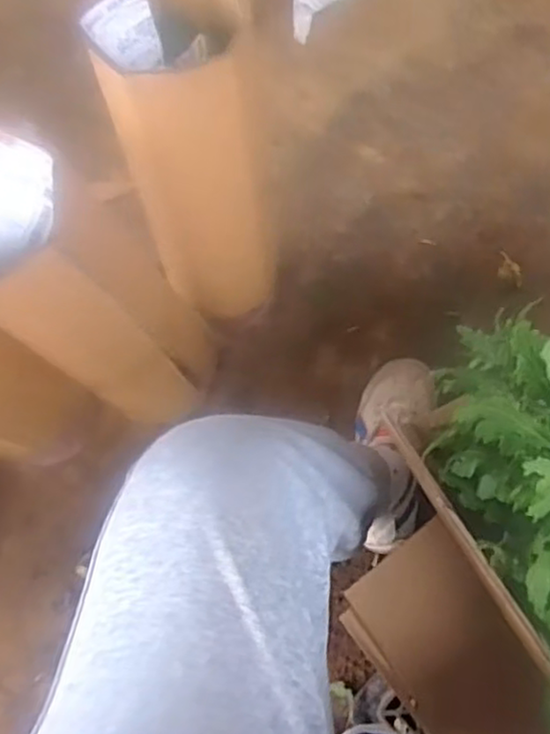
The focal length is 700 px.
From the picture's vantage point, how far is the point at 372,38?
1.19 metres

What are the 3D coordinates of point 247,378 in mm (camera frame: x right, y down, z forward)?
(-33, 14, 932)

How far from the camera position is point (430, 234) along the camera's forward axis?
102.0 cm

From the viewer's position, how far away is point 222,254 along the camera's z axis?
843 mm

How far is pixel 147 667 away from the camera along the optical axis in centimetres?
37.8

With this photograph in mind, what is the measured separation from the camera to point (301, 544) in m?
0.44

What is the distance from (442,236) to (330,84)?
36.1cm

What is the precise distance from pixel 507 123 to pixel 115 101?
0.71 metres

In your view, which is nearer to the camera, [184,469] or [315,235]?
[184,469]

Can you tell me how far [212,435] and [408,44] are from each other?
99.7 centimetres

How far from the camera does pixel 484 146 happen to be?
1.09 metres

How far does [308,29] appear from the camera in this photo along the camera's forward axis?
1199 mm

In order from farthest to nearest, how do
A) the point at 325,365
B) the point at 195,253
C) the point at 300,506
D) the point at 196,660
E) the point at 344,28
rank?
the point at 344,28, the point at 325,365, the point at 195,253, the point at 300,506, the point at 196,660

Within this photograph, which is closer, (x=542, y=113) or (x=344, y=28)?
(x=542, y=113)

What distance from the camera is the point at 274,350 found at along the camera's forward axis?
3.113 feet

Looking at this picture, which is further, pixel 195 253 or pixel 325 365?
pixel 325 365

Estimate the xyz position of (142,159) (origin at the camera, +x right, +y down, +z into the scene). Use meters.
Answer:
(-0.124, -0.200, 0.692)

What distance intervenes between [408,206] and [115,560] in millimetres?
811

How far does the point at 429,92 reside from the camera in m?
1.14

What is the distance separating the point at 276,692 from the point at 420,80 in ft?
3.41

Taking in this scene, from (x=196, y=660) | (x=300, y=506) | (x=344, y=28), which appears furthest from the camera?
(x=344, y=28)

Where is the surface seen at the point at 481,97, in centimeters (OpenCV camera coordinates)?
(34.2, -44.6, 111.5)

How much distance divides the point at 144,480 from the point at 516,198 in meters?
0.83
